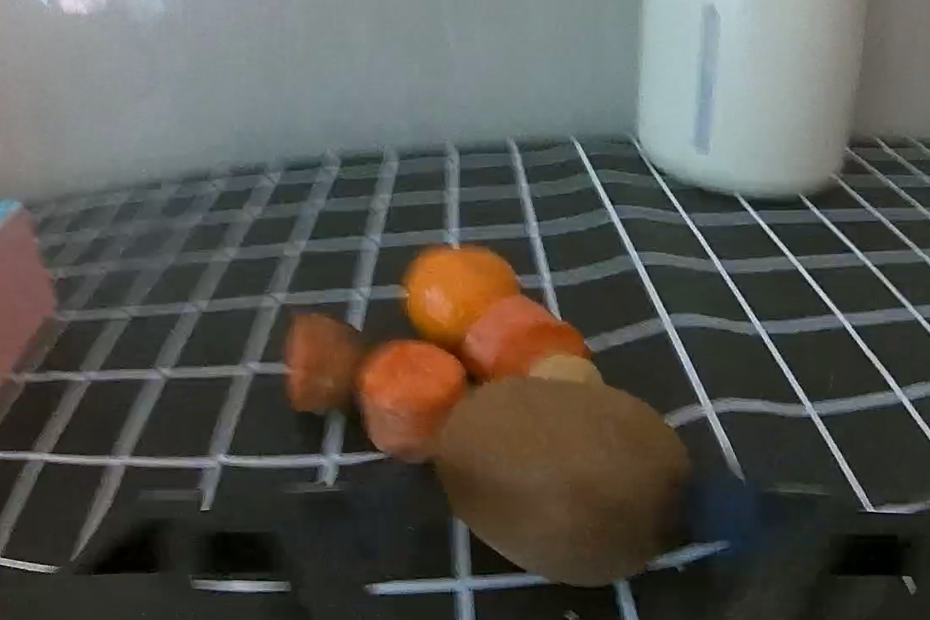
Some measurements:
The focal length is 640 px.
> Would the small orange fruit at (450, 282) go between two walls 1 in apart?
No
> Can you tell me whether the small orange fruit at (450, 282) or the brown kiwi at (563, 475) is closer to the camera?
the brown kiwi
